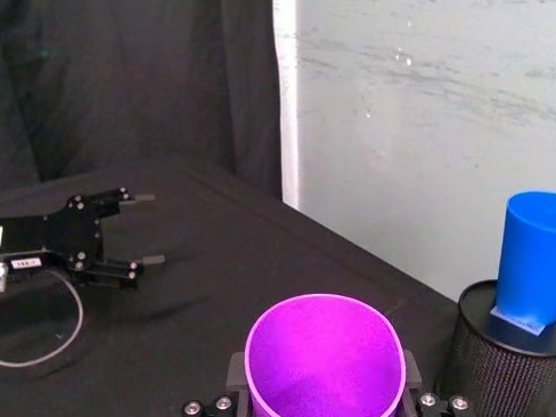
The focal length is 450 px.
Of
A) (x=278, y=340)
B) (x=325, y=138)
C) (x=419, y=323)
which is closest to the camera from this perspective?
(x=278, y=340)

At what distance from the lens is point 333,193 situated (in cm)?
105.0

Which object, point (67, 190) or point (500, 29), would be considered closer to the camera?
point (500, 29)

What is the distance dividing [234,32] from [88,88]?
11.58 inches

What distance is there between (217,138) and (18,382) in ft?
2.12

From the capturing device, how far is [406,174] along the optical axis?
2.770ft

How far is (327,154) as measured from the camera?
1026mm

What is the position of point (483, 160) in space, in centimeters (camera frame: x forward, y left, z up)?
(69.9, -32.4, 7.6)

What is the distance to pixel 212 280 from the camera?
0.52 meters

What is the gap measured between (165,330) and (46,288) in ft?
0.55

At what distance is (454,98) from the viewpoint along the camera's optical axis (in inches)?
28.14

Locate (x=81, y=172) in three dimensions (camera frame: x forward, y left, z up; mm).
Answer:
(849, 368, 67)

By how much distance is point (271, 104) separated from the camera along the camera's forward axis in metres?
0.99

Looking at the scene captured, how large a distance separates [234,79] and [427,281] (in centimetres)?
56.3

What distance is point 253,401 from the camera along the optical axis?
14.1cm

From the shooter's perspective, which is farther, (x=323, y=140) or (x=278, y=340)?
(x=323, y=140)

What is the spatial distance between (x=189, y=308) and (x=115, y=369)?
0.334ft

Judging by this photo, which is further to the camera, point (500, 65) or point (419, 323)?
point (500, 65)

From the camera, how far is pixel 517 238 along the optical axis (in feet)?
0.95

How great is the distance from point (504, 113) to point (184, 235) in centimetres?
49.4

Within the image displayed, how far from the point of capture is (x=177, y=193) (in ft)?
2.44

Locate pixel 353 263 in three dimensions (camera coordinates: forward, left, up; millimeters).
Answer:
(550, -94, -68)

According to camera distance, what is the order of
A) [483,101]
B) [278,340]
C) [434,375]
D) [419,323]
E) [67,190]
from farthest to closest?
[67,190] → [483,101] → [419,323] → [434,375] → [278,340]
